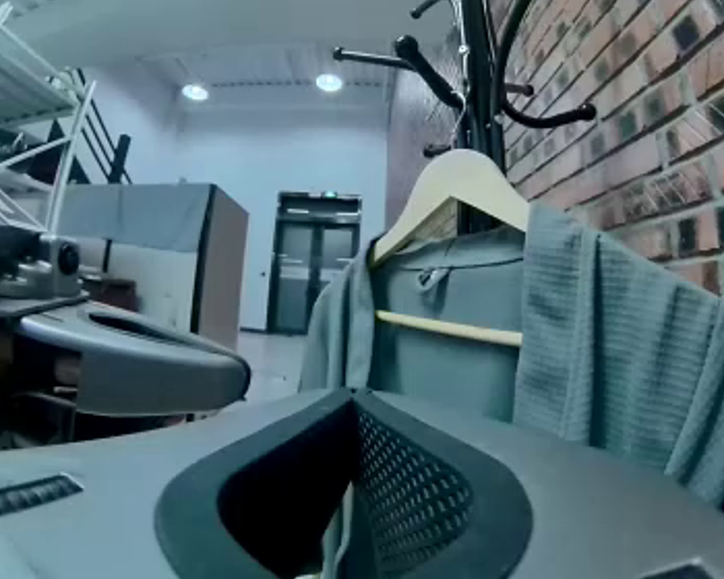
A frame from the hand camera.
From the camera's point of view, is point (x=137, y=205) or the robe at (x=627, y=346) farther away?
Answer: My answer is point (x=137, y=205).
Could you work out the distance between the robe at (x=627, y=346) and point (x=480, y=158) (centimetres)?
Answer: Straight line: 18 centimeters.
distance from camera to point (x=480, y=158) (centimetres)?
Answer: 24 centimeters.
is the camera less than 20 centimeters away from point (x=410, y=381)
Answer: no
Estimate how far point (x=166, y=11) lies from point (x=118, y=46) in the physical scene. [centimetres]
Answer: ~65 centimeters
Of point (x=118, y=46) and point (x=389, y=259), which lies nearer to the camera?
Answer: Point (x=389, y=259) is the nearer one.
